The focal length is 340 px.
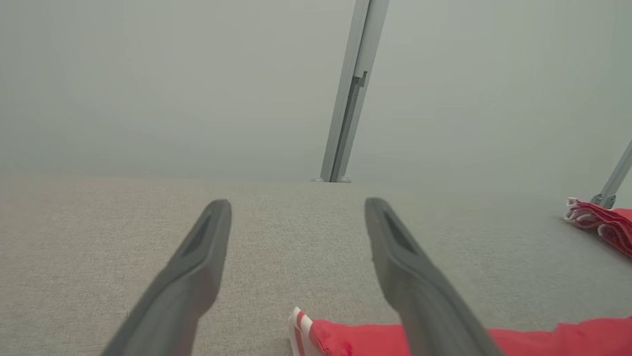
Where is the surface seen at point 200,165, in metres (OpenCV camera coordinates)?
(-0.254, -0.026, 0.733)

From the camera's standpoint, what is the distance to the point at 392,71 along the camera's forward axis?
773 mm

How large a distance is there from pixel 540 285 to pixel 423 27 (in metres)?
0.582

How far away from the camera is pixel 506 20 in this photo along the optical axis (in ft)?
2.543

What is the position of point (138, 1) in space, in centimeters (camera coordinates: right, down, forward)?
(-31.1, -31.0, 56.2)

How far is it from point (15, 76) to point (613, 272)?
3.135ft

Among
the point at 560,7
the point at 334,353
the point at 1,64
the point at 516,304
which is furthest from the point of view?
the point at 560,7

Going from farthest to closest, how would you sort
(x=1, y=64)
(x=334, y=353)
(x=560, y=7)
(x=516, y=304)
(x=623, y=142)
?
(x=623, y=142) > (x=560, y=7) > (x=1, y=64) > (x=516, y=304) > (x=334, y=353)

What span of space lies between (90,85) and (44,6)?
0.473 ft

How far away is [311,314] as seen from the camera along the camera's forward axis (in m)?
0.268

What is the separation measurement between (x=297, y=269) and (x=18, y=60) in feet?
2.058

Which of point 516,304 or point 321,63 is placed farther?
point 321,63

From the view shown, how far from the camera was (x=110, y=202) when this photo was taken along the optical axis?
0.366 metres

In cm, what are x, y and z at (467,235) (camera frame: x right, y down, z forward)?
(18.5, 7.0, 42.9)

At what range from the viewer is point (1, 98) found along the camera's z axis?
0.568m

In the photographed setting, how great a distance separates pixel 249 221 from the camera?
1.213 ft

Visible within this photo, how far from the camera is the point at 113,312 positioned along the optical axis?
0.238 m

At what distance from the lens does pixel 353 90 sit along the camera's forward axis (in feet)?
2.532

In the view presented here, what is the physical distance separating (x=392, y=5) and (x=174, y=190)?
1.912 ft

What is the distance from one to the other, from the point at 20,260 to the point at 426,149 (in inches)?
32.59

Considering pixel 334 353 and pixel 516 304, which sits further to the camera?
pixel 516 304

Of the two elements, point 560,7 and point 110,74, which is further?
point 560,7

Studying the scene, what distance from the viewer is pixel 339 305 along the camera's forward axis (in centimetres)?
28.1
